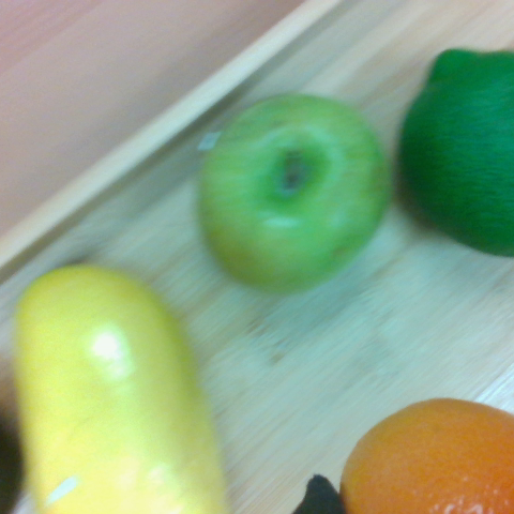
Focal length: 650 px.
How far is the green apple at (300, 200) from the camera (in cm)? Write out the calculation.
Actual span: about 6.7 cm
Opposite edges: (227, 127), (355, 255)
Apparent span = sqrt((355 - 227)^2 + (255 - 127)^2) = 181 px
Distance = focal length * actual span / apparent span = 650 * 6.7 / 181 = 24.1 cm
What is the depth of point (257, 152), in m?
0.230
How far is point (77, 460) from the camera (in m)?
0.227
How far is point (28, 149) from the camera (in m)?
0.290
